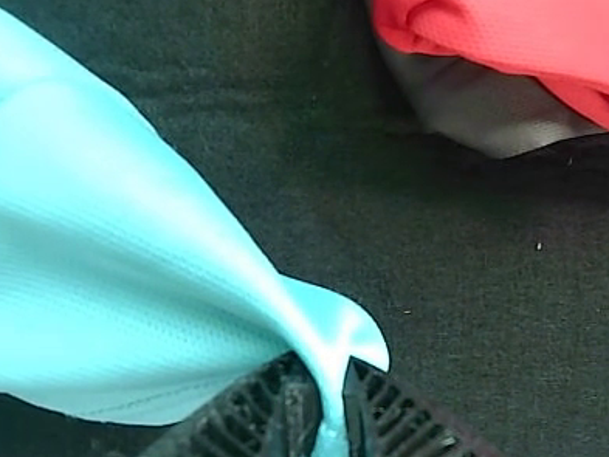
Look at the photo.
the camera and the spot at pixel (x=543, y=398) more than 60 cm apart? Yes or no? no
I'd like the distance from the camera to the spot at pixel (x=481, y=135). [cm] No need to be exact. 20 cm
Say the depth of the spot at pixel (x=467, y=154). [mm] 237 mm
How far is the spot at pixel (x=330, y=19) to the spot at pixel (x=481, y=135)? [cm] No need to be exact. 7 cm
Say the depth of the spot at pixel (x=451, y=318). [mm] 236 mm
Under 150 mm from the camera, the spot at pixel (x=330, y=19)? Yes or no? no
